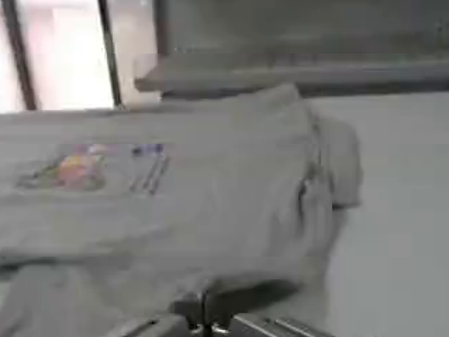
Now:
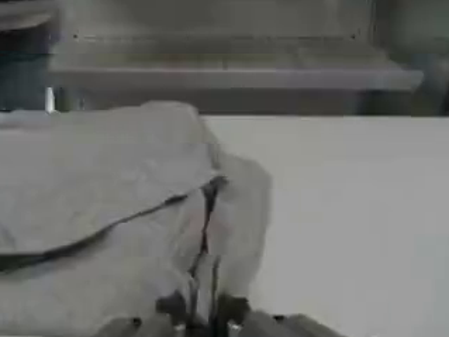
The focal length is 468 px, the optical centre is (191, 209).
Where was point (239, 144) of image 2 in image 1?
[343, 115]
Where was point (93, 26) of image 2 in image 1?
[196, 39]
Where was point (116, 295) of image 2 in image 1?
[277, 191]
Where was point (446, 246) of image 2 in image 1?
out of view
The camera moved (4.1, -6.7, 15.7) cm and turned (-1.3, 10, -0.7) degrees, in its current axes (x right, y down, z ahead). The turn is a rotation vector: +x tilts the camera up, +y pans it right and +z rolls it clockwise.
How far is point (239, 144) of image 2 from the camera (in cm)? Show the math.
Same point in image 1: (343, 115)
Lens distortion: small
Corrected for the turn = (343, 115) rotated by (1.3, -10, 0.7) degrees = (258, 109)
Disparity in y = 109 − 144 = -35 px
Pixels from centre = 109 − 209 = -100 px
Depth = (focal length × move down − pixels from centre × move ahead) / disparity = (468 × (-6.7) − (-100) × 15.7) / (-35) = (-3135.6 − (-1570)) / (-35) = -1565.6 / (-35) = 44.7 cm
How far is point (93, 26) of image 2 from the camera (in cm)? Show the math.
Same point in image 1: (196, 39)
Lens distortion: small
Corrected for the turn = (196, 39) rotated by (1.3, -10, 0.7) degrees = (116, 24)
Disparity in x = 116 − 93 = 23 px
Pixels from centre = 116 − 191 = -75 px
Depth = (focal length × move right − pixels from centre × move ahead) / disparity = (468 × 4.1 − (-75) × 15.7) / 23 = (1918.8 − (-1177.5)) / 23 = 3096.3 / 23 = 134.6 cm
